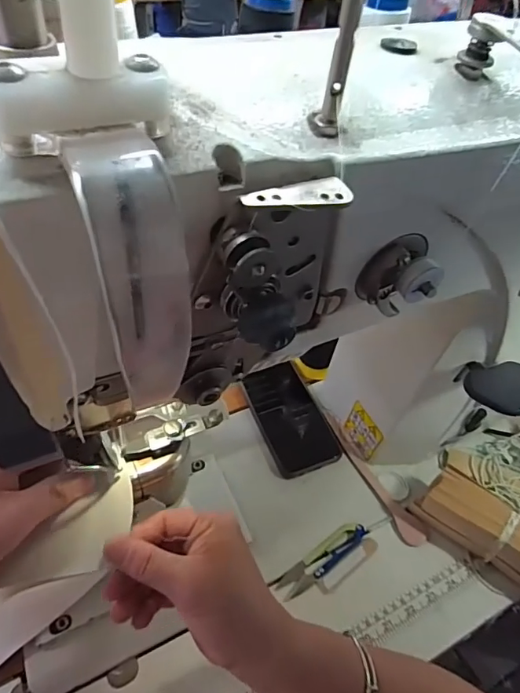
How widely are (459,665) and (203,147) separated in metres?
1.111

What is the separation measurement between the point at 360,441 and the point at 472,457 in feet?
0.410

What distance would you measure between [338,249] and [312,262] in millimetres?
13

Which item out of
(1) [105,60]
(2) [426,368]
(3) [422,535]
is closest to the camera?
(1) [105,60]

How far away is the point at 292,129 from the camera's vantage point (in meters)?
0.174

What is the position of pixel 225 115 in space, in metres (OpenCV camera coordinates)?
(-0.012, -0.083, 0.167)

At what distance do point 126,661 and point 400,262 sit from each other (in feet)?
1.295

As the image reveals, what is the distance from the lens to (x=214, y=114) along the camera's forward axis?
166mm

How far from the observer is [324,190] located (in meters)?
0.162

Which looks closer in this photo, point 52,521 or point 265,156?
point 265,156

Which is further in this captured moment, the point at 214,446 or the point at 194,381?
the point at 214,446

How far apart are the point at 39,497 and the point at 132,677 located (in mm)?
216

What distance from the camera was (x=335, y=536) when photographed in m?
0.492

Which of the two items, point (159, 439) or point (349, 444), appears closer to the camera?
point (159, 439)

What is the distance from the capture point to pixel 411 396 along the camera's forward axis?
0.440 m

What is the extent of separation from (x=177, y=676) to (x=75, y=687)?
8.1 centimetres

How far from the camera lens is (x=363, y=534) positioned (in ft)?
1.614

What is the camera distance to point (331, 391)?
22.62 inches

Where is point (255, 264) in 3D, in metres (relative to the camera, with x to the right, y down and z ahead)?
(-0.002, -0.028, 0.161)

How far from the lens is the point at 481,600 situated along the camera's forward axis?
18.21 inches

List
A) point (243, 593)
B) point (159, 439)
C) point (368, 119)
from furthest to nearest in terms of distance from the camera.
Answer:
point (159, 439) → point (243, 593) → point (368, 119)

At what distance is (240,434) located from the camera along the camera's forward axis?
1.807ft

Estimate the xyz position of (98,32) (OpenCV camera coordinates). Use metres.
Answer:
(-0.041, -0.081, 0.119)
